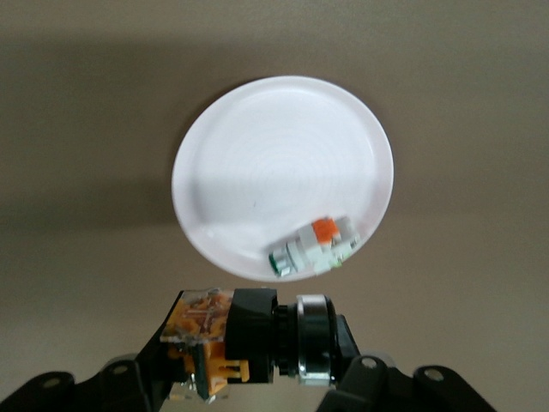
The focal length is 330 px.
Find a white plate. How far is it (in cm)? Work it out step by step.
Pixel: (288, 152)
Opposite edges: (186, 233), (377, 122)
Apparent size = sqrt((377 - 186)**2 + (233 - 122)**2) = 221 px
True size ~ 18.2 cm
Distance = focal length * true size / apparent size = 330 * 18.2 / 221 = 27.2 cm
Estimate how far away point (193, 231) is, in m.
0.287
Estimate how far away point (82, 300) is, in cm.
32.5
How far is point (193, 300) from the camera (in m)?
0.139
